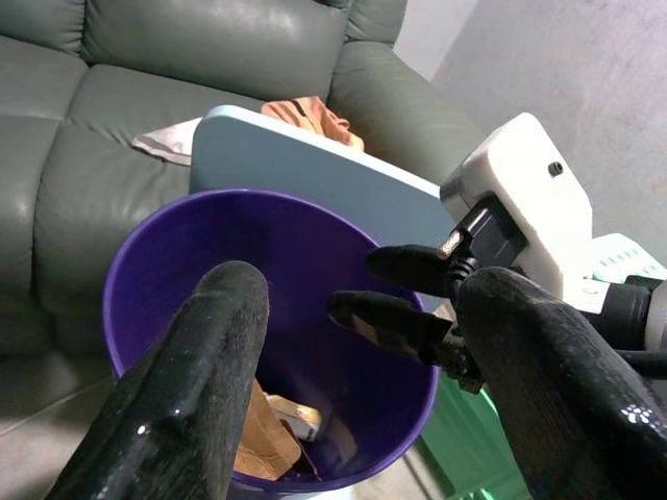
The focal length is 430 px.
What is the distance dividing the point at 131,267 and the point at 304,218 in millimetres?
176

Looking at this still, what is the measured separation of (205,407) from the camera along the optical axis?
60mm

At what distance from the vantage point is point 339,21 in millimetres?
973

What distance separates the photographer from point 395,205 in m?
0.467

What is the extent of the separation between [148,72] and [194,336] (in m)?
0.952

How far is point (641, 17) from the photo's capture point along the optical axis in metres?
0.926

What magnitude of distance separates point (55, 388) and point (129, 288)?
59.3cm

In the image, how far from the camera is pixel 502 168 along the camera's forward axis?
15.0 centimetres

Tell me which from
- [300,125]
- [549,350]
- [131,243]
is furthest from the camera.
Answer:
[300,125]

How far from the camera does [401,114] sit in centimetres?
86.2

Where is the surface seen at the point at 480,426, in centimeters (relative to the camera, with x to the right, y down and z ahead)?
(26.0, 32.2, 76.2)

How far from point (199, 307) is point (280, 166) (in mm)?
382

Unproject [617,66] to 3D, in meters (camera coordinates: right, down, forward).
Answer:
(0.637, -0.415, 0.958)

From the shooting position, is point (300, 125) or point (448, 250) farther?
point (300, 125)

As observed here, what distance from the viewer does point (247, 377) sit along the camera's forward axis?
0.280ft

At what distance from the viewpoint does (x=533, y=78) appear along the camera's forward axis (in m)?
1.142

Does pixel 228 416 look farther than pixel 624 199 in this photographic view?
No

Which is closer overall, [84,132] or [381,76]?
[84,132]

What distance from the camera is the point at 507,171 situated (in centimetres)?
15.1

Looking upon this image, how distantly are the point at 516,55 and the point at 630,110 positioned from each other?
38.9 centimetres

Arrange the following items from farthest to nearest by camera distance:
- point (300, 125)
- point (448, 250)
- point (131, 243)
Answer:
point (300, 125)
point (131, 243)
point (448, 250)

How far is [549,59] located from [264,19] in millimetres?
744

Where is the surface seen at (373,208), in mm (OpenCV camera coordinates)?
(40, -44, 471)
